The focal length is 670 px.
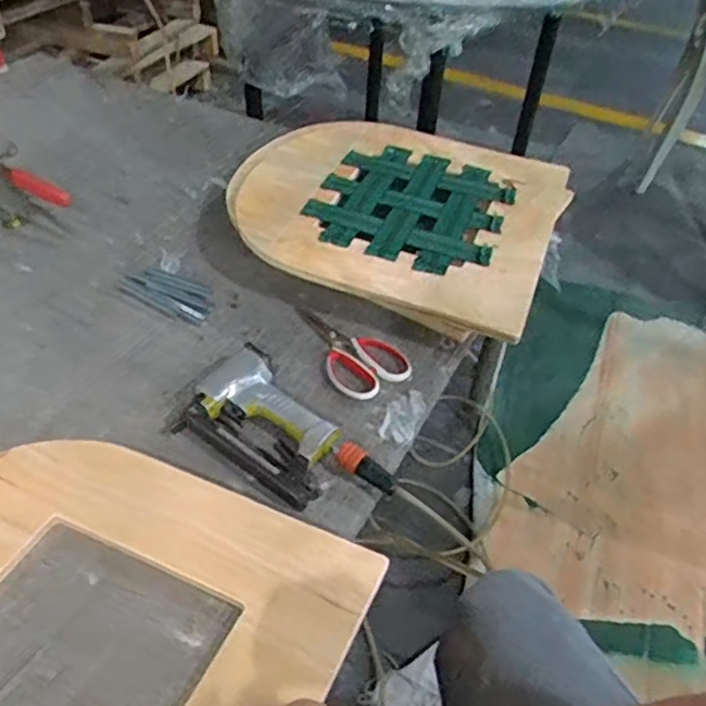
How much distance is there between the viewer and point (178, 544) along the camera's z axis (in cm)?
65.2

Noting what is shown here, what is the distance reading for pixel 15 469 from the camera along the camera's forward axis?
69.6 centimetres

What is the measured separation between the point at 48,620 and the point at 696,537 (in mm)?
1137

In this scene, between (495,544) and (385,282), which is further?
(495,544)

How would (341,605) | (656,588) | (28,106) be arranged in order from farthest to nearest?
1. (28,106)
2. (656,588)
3. (341,605)

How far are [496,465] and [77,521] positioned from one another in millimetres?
921

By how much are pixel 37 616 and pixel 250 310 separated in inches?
17.52

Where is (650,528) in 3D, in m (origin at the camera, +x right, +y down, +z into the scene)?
(0.566, 0.334, 1.276)

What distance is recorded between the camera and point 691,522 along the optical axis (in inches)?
50.46

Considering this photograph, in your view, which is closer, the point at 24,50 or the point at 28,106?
the point at 28,106

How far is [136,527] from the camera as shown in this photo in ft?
2.171

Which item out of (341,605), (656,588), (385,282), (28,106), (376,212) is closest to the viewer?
(341,605)

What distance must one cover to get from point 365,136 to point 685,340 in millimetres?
1012

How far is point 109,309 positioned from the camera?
896 mm

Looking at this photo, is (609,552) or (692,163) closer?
(609,552)

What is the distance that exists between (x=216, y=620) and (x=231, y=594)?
26mm

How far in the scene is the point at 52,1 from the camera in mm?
1861

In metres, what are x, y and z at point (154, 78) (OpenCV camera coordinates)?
(-0.691, -0.956, 2.334)

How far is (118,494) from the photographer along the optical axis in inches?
26.94

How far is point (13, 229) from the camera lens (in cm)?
100.8

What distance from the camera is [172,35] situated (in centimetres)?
246.2

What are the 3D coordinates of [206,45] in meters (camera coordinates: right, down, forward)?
(-0.555, -1.169, 2.543)

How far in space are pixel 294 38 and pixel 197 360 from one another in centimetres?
96.7
